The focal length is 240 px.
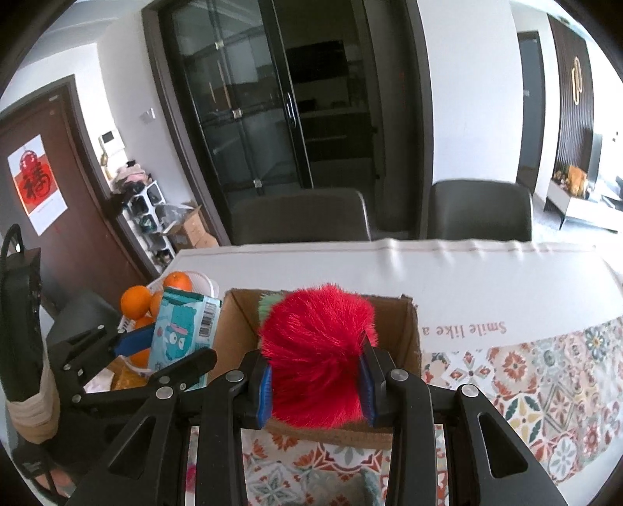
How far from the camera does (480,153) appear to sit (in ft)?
3.28

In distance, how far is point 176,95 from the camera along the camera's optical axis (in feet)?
3.51

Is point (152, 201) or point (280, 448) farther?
point (152, 201)

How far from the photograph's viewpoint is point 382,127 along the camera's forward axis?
4.088ft

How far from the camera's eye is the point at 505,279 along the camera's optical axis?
0.40 meters

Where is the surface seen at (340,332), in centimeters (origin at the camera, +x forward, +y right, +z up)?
(9.6, 1.1, -2.7)

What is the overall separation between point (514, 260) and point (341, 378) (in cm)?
58.0

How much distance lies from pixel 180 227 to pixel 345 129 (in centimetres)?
212.7

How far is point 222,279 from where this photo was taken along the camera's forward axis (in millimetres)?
567

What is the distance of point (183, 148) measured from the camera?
1.28 metres

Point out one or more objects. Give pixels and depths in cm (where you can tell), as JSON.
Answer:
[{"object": "patterned cloth", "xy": [545, 381]}, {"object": "box", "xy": [409, 335], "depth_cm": 24.3}, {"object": "white runner", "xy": [467, 273], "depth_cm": 44.0}]

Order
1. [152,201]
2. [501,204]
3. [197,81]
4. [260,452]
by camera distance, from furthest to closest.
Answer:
[152,201]
[197,81]
[501,204]
[260,452]

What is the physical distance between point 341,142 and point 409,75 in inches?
68.17

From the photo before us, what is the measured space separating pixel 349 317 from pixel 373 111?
1.49 metres

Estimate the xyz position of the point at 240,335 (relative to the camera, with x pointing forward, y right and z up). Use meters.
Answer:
(0.329, -0.108, -0.098)

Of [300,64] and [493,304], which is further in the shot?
[300,64]

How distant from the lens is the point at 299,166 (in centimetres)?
138.2

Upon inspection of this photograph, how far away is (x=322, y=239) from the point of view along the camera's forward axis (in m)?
0.60
